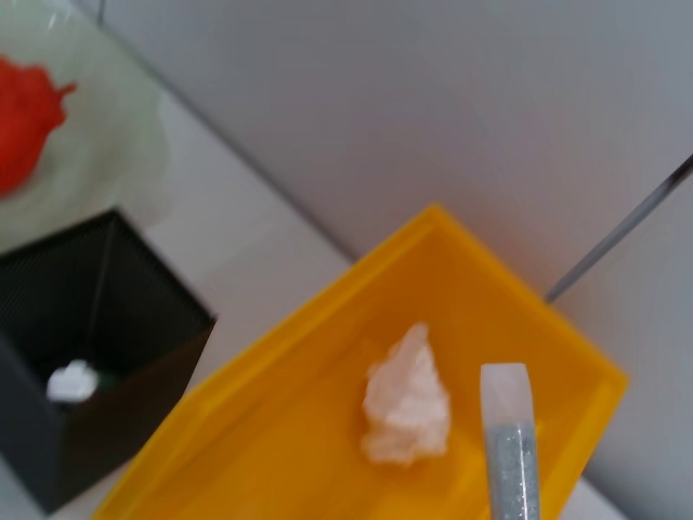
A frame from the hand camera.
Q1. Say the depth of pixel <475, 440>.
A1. 419 millimetres

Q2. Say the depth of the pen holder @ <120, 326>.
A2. 330 millimetres

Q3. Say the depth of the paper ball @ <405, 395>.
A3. 367 millimetres

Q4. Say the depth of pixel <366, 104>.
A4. 410 millimetres

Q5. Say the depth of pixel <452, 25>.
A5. 352 millimetres

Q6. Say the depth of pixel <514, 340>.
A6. 367 millimetres

